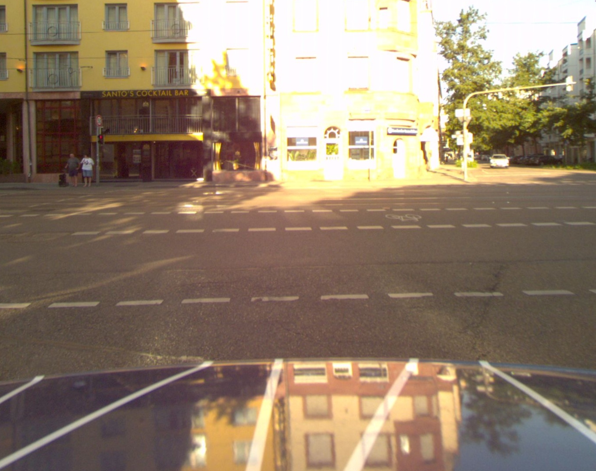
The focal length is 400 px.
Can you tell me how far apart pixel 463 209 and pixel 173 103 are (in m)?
17.3

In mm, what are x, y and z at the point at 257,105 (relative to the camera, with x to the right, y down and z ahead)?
(-2363, -7523, 22216)

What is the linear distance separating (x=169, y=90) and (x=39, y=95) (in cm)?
756

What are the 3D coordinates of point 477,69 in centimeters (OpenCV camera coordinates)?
(2188, -2015, 4692)

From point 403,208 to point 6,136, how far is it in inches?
1050

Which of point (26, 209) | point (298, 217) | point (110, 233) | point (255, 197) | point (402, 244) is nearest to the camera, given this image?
point (402, 244)

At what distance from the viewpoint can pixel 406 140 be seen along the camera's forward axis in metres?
23.8

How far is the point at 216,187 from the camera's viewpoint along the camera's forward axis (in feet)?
66.6

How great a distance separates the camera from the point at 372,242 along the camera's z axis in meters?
7.34

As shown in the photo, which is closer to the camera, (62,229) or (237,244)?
(237,244)

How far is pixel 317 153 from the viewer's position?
2802 cm

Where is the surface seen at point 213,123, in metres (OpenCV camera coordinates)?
(-4.91, -6.44, 22.22)

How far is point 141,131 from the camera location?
2169 centimetres

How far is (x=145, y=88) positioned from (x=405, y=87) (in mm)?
15142

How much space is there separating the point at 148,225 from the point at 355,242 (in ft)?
16.0

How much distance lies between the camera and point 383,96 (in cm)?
2214

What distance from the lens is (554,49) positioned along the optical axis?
71.6 meters

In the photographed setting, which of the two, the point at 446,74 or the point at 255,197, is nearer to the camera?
the point at 255,197

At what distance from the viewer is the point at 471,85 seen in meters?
49.3

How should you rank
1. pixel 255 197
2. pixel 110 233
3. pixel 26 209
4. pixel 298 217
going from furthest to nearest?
pixel 255 197 → pixel 26 209 → pixel 298 217 → pixel 110 233

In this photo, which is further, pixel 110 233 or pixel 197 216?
pixel 197 216

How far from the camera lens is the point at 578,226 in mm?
8660

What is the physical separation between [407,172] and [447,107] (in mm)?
31308
